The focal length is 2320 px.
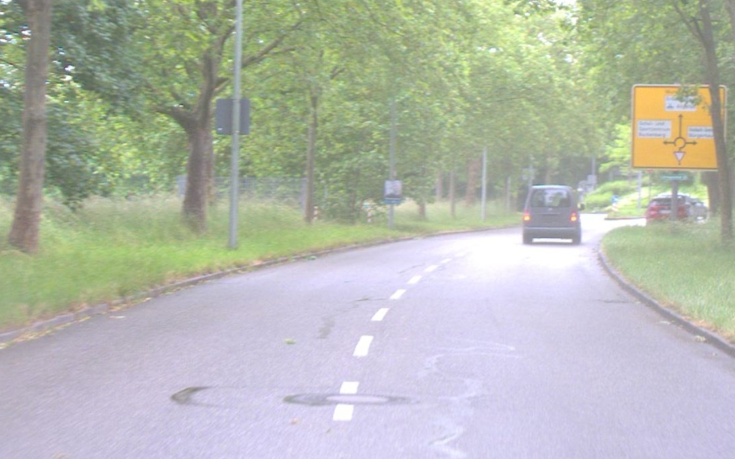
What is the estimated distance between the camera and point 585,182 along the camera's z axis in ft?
229

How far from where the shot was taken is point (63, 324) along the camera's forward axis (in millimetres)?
23863

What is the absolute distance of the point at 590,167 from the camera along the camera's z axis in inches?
2728

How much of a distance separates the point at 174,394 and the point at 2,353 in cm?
393

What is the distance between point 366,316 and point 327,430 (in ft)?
38.0

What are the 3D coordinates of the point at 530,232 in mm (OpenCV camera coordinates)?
(4892, 103, 69761)

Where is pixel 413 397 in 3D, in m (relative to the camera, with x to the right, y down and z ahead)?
(0.33, 1.20, 16.65)

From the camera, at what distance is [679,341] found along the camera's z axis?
23.7 metres

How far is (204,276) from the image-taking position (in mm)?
36403

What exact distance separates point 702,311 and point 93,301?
742 centimetres

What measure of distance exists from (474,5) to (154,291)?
41.2m

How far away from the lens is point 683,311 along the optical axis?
2940cm

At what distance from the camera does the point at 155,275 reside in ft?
106

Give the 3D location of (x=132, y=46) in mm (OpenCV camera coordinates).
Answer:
(-5232, -4053, 51552)

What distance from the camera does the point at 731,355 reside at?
21610 mm

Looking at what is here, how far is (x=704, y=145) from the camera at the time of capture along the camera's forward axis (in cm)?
6905

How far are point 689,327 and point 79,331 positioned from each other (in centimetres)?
714
